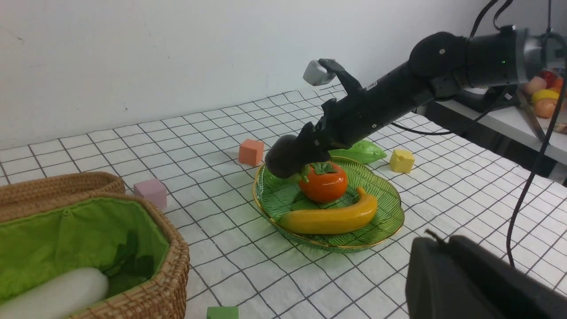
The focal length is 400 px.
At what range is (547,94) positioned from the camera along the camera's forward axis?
127.7cm

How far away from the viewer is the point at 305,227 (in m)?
0.60

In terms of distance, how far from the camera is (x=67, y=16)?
64.0 cm

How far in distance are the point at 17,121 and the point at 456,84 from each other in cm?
68.2

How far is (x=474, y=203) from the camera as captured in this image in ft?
2.50

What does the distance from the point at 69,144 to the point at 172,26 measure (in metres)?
0.29

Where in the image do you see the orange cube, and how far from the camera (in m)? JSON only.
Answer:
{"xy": [250, 152], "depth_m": 0.735}

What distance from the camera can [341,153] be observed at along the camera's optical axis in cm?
79.7

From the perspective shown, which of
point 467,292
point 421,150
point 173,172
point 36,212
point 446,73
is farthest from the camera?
point 421,150

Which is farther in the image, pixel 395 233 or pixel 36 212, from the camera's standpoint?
pixel 395 233

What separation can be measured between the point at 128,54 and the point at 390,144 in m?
0.58

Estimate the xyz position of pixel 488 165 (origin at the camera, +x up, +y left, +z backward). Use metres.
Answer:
(-0.002, -0.455, -0.904)

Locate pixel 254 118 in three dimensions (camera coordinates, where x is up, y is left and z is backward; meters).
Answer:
(0.106, 0.074, -0.922)

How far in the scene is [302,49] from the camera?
39.84 inches

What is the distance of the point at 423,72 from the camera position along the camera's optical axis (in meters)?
0.46

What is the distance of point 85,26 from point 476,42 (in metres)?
0.59

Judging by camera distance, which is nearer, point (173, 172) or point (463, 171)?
point (173, 172)

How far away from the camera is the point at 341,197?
710 millimetres
